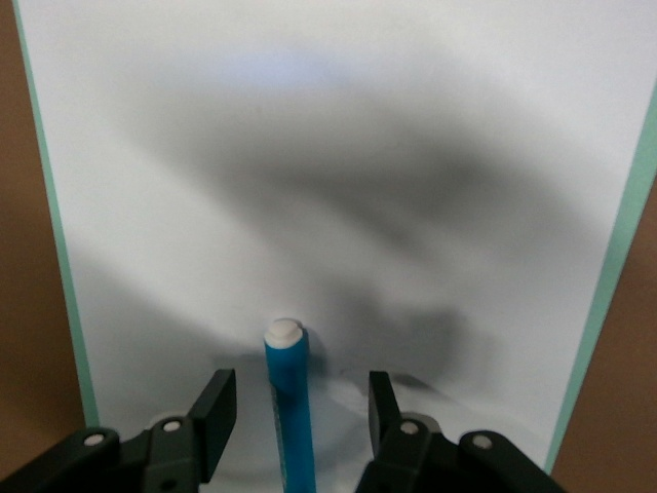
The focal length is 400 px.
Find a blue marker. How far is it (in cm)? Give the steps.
Location: (285, 339)
Edges: (274, 407), (308, 405)
Apparent span = √((308 - 274)² + (407 - 405)²) = 34 px
True span ≈ 1.4 cm
Distance = focal length · true span / apparent span = 400 · 1.4 / 34 = 16.5 cm
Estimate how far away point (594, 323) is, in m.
0.147
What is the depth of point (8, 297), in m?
0.183
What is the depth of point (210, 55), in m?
0.136
